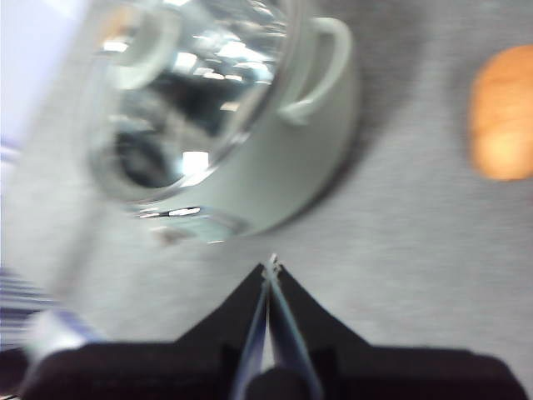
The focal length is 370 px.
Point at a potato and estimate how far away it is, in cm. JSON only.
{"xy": [502, 112], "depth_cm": 24.5}
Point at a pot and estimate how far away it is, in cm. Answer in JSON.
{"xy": [283, 158], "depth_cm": 28.9}
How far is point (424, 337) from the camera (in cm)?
28.3
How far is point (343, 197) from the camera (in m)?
0.353
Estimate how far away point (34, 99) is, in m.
0.857
